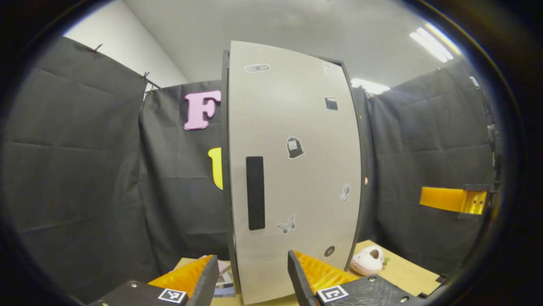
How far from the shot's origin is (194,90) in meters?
0.879

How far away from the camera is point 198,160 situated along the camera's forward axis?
31.41 inches

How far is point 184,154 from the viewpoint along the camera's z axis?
79.2 cm

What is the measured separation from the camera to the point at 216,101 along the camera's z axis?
880mm

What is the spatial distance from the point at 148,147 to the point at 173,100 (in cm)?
36.0

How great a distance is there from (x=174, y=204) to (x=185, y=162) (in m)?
0.258

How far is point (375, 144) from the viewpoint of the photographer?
2.948ft

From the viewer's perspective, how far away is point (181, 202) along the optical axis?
0.736 meters

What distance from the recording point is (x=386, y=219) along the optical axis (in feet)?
2.362

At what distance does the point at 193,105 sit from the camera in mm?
855

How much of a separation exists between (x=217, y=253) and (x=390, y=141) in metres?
1.255

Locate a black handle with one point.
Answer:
(255, 193)

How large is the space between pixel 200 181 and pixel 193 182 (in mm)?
34

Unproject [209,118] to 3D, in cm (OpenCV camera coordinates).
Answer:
(-32.8, -21.7, 85.5)

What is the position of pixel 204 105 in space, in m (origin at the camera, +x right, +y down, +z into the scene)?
(-0.365, -0.308, 0.861)
